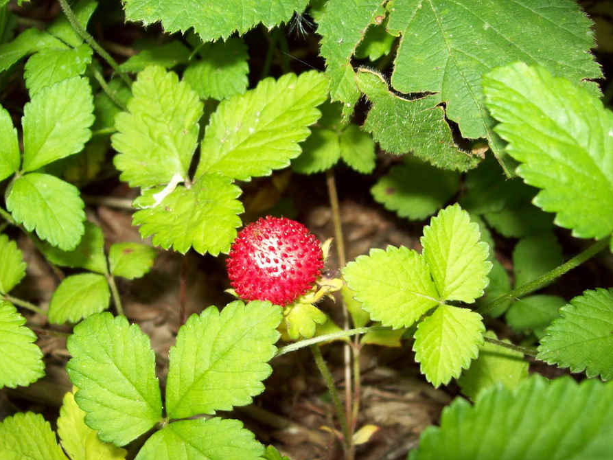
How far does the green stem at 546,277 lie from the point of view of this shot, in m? 0.093m.
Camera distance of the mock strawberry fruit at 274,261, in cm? 9.6cm.
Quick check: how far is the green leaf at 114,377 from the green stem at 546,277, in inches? 2.2in.
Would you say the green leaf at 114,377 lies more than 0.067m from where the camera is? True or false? True.
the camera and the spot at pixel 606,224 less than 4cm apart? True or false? False.
